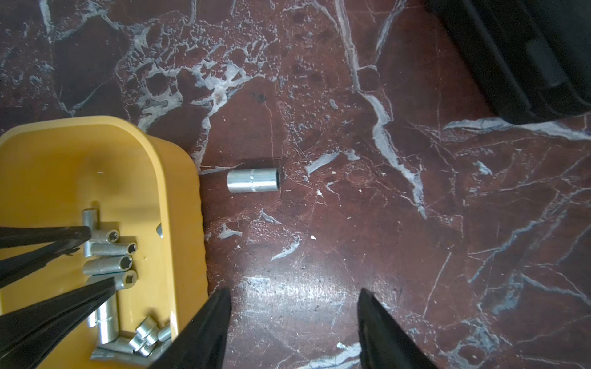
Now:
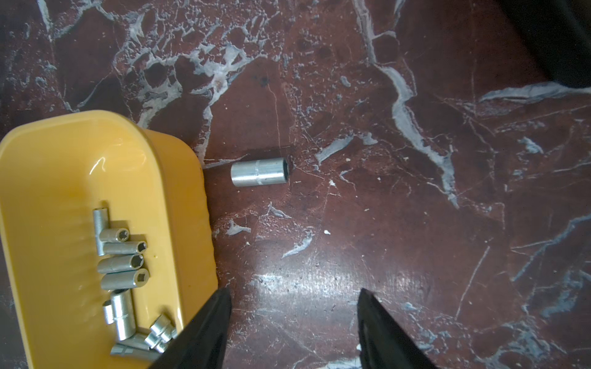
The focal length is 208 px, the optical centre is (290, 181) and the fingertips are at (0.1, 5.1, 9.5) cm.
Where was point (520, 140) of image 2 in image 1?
[474, 163]
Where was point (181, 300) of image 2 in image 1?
[176, 300]
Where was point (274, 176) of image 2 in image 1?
[267, 184]
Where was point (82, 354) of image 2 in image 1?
[60, 358]
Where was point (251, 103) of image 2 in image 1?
[248, 116]
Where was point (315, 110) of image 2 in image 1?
[306, 127]
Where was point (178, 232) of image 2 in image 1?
[176, 233]
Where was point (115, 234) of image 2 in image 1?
[105, 235]
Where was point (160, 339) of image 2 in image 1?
[145, 341]
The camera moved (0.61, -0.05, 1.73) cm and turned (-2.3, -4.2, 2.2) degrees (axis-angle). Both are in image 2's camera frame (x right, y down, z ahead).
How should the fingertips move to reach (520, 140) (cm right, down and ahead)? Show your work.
Match in image 1: (474, 163)
Lens distortion: small
Corrected for the turn = (474, 163) rotated by (2.3, 4.2, -2.2) degrees = (503, 145)
Parallax in x = 503 - 520 = -17 px
Pixels from centre = 503 - 290 = 213 px
Depth = (focal length · move right - pixels from centre · move ahead) / parallax = (208 · 0.61 - 213 · 1.73) / (-17) = (126.88 - 368.49) / (-17) = -241.61 / (-17) = 14.2 cm
Right of the camera ≈ 15.7 cm
Down from the camera ≈ -2.6 cm
Offset = (right, down, depth) - fingertips = (15.7, -2.6, 14.2) - (0.1, 5.1, 9.5) = (15.6, -7.7, 4.7) cm
Between the fingers? no
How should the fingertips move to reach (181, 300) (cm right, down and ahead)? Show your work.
Match in image 1: (176, 300)
Lens distortion: small
Corrected for the turn = (176, 300) rotated by (2.3, 4.2, -2.2) degrees = (201, 289)
Parallax in x = 201 - 181 = 20 px
Pixels from centre = 201 - 290 = -89 px
Depth = (focal length · move right - pixels from centre · move ahead) / parallax = (208 · 0.61 - (-89) · 1.73) / 20 = (126.88 - (-153.97)) / 20 = 280.85 / 20 = 14.0 cm
Right of the camera ≈ -7.3 cm
Down from the camera ≈ 7.5 cm
Offset = (right, down, depth) - fingertips = (-7.3, 7.5, 14.0) - (0.1, 5.1, 9.5) = (-7.4, 2.4, 4.5) cm
Between the fingers? no
